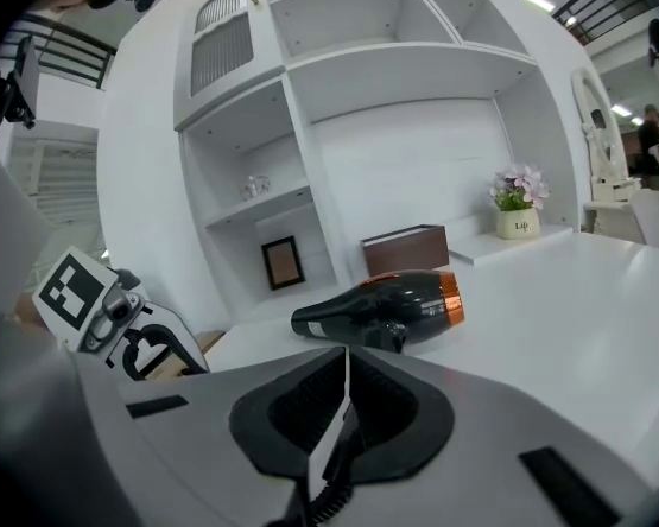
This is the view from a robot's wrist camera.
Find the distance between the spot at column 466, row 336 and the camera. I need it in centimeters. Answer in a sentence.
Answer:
Measured from the camera, the spot at column 466, row 336 is 17.4 cm away.
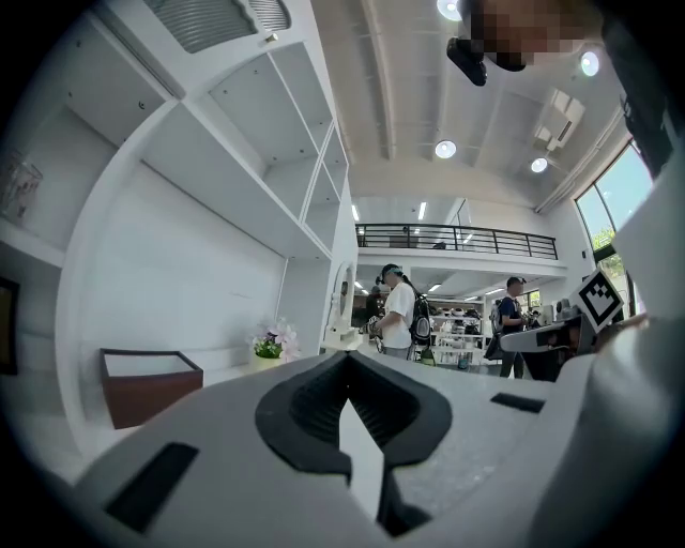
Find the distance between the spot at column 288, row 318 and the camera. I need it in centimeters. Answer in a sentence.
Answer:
Measured from the camera, the spot at column 288, row 318 is 71.3 cm away.
